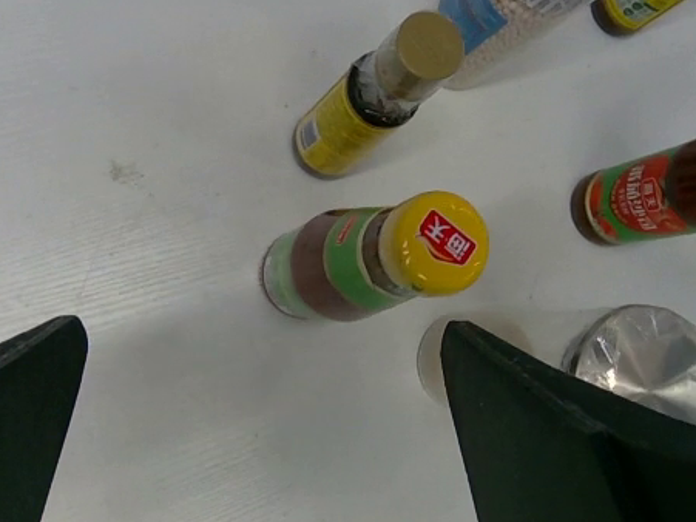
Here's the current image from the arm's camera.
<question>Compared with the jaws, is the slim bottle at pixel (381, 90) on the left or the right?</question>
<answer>Right, as far as I can tell.</answer>
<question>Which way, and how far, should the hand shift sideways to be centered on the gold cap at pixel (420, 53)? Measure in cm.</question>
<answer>From here, 5.6 cm to the right.</answer>
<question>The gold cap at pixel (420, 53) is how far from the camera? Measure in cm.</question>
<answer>The depth is 22.8 cm.</answer>
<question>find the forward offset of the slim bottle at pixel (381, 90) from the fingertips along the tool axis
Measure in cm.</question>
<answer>It's 13.3 cm.</answer>
